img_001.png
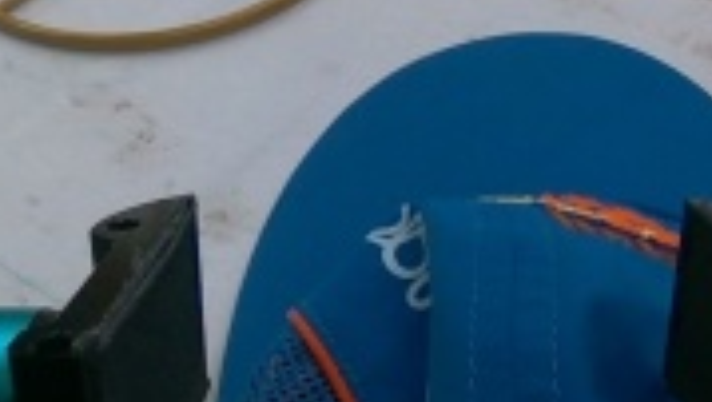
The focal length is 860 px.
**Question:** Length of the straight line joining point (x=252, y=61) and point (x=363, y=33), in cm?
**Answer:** 4

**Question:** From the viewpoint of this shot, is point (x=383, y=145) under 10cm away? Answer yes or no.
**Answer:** No.

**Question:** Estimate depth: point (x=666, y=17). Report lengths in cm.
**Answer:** 28

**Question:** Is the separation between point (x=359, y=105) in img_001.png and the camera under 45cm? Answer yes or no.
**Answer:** Yes.

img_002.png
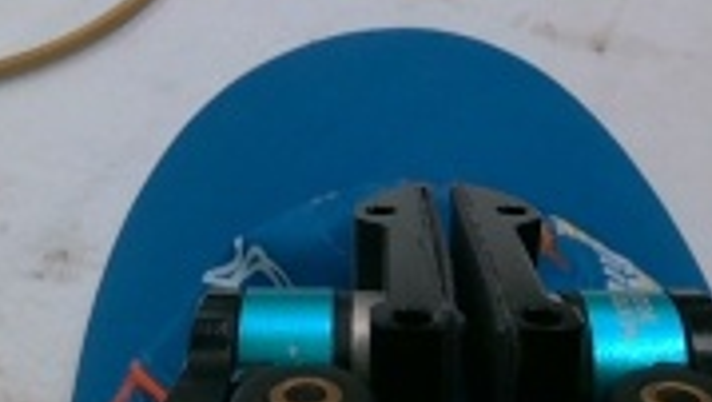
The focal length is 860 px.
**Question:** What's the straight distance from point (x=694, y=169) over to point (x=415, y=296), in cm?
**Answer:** 17

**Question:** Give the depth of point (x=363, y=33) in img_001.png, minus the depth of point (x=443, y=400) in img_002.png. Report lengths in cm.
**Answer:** 19

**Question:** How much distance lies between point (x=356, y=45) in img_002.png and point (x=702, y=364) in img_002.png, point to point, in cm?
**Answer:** 16

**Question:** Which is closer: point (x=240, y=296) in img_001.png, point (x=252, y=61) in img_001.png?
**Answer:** point (x=240, y=296) in img_001.png

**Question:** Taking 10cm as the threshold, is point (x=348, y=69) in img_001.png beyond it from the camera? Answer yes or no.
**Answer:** Yes.

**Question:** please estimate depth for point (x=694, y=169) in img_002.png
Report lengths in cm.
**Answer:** 24

